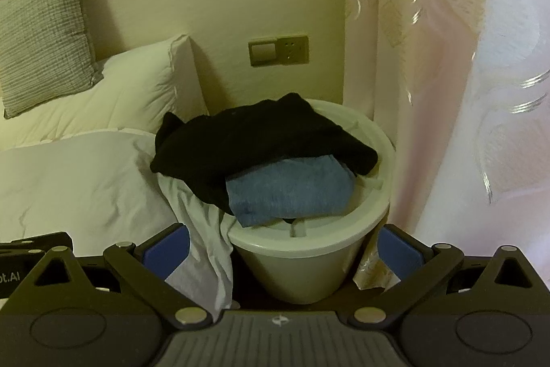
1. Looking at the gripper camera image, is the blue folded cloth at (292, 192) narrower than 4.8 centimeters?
No
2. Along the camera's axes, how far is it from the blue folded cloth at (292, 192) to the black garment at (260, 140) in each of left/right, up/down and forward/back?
Left 6.3 centimeters, then up 10.0 centimeters, then forward 5.1 centimeters
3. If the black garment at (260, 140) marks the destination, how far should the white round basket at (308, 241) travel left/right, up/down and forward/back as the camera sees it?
Left 9.4 centimeters, then up 19.3 centimeters, then forward 5.1 centimeters
